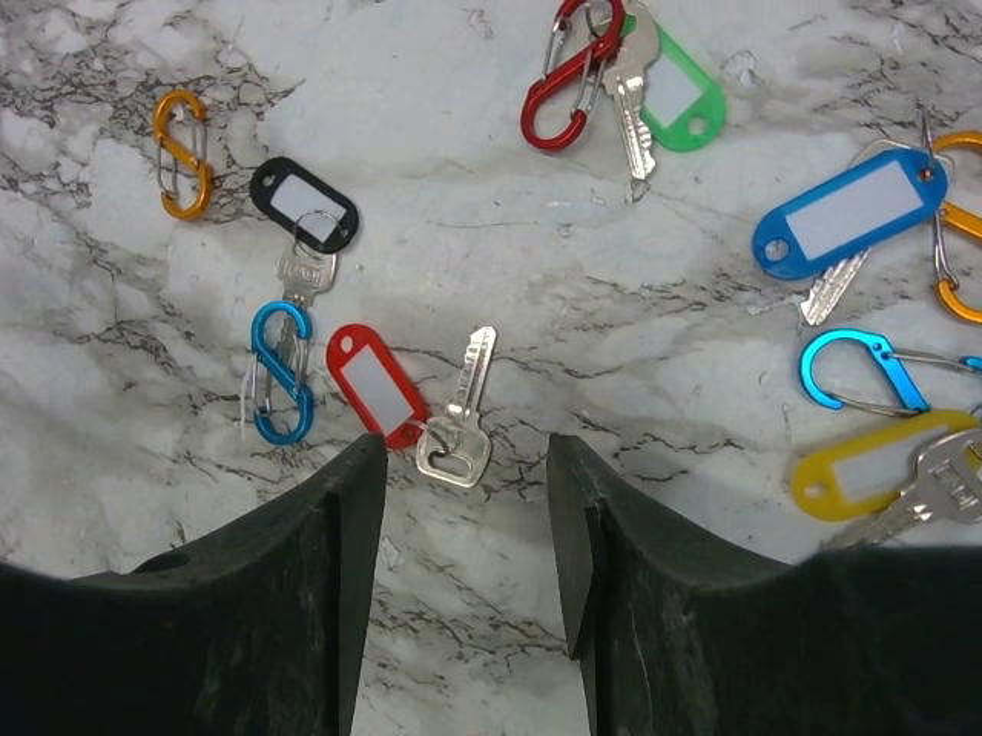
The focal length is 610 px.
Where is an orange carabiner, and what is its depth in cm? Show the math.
Pixel: (192, 160)
Edge pixels: (178, 89), (188, 219)
Size in pixels = √((188 - 178)² + (219 - 89)²) = 130 px
Actual size ≈ 5.2 cm
Distance = focal length × actual size / size in pixels = 610 × 5.2 / 130 = 24.4 cm
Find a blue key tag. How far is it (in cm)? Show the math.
Pixel: (878, 198)
Edge pixels: (831, 178), (867, 249)
Size in pixels = √((867 - 831)² + (249 - 178)²) = 80 px
Actual size ≈ 2.2 cm
Distance = focal length × actual size / size in pixels = 610 × 2.2 / 80 = 16.8 cm
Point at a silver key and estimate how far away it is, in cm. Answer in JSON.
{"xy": [454, 436], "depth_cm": 20.1}
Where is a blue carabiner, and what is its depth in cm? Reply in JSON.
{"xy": [281, 371], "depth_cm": 21.6}
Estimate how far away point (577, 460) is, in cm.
12.0
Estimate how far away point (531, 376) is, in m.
0.19
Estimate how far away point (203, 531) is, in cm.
23.2
